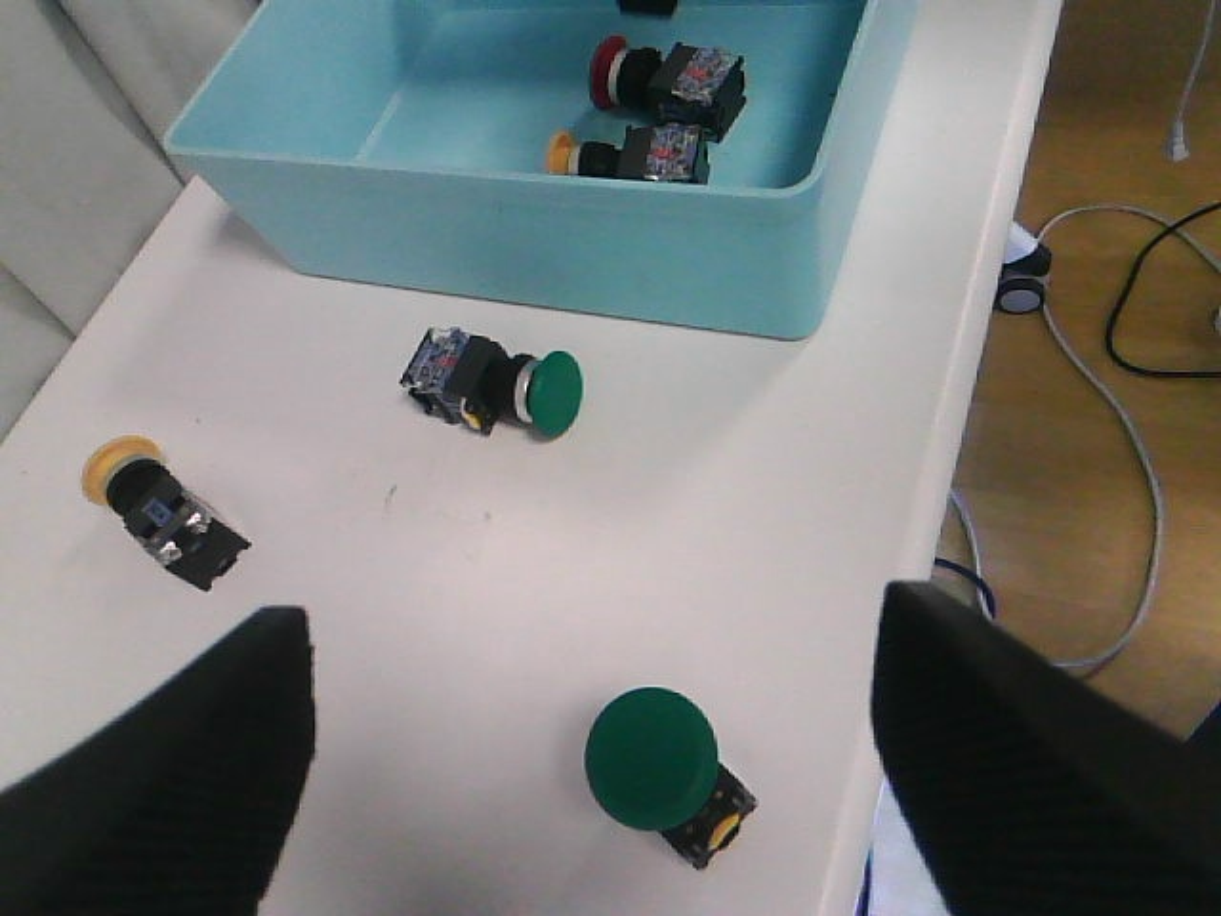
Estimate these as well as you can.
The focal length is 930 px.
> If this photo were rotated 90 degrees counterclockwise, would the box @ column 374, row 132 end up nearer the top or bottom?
bottom
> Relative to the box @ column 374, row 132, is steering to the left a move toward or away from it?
toward
